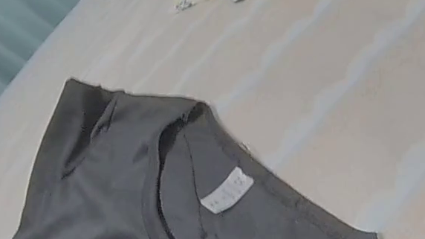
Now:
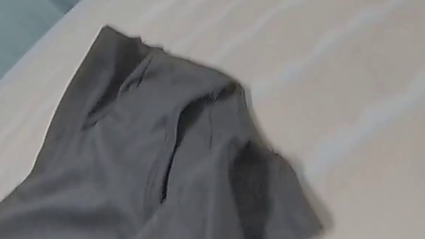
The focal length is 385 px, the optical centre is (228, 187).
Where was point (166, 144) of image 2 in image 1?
[151, 168]
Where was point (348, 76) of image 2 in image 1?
[294, 77]
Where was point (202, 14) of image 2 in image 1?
[153, 55]
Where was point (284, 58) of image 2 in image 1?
[238, 76]
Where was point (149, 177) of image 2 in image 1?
[142, 199]
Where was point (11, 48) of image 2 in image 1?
out of view
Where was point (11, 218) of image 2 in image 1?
out of view
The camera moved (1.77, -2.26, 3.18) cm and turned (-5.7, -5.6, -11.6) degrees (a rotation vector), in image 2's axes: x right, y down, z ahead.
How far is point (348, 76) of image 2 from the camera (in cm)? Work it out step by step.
In image 1: (294, 77)
Lens distortion: too large to triangulate
Depth ≈ 20.4 cm
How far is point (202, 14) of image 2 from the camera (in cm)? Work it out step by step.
In image 1: (153, 55)
Lens distortion: too large to triangulate
Depth ≈ 37.8 cm
